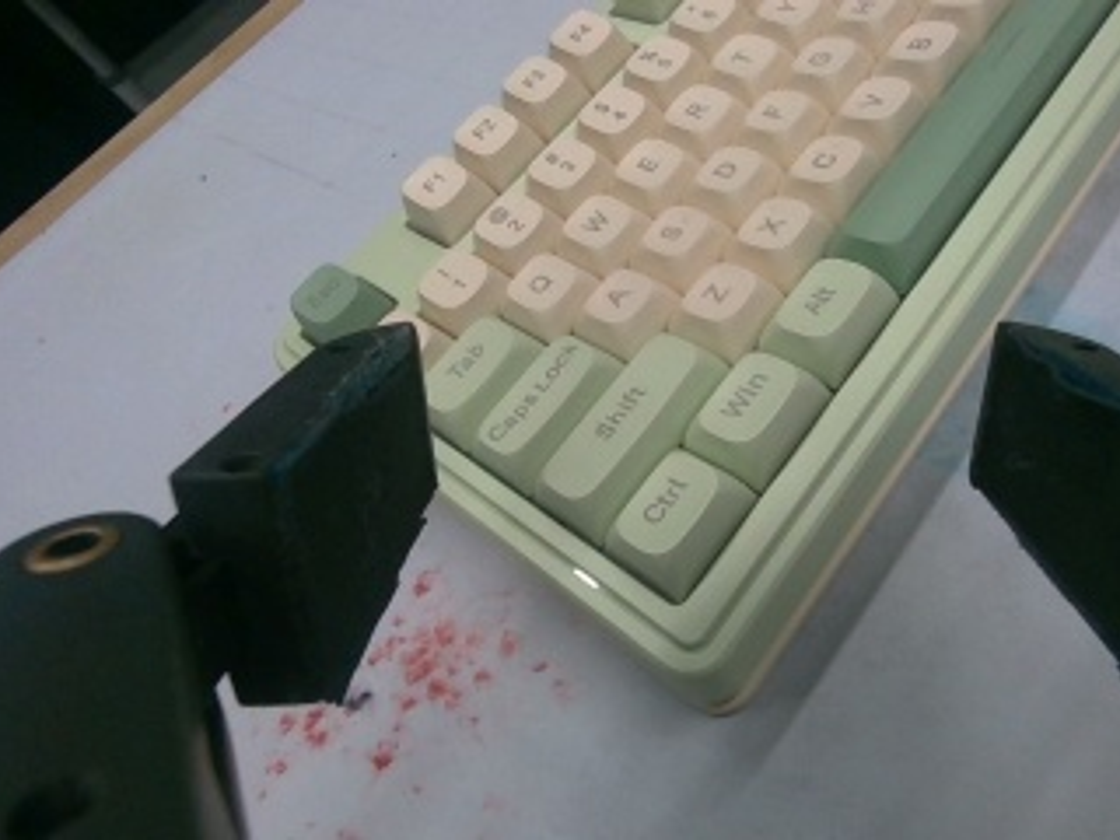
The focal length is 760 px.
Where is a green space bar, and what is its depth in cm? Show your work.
Location: (908, 211)
Opposite edges: (939, 103), (1007, 152)
Apparent span = sqrt((1007 - 939)**2 + (152 - 103)**2) = 84 px
Physical span ~ 1.7 cm
Depth = focal length * physical span / apparent span = 760 * 1.7 / 84 = 15.4 cm
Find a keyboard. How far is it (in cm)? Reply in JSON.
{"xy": [705, 257], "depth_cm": 15.6}
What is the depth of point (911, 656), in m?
0.129
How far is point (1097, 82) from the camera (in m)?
0.154
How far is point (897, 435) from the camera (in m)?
0.136
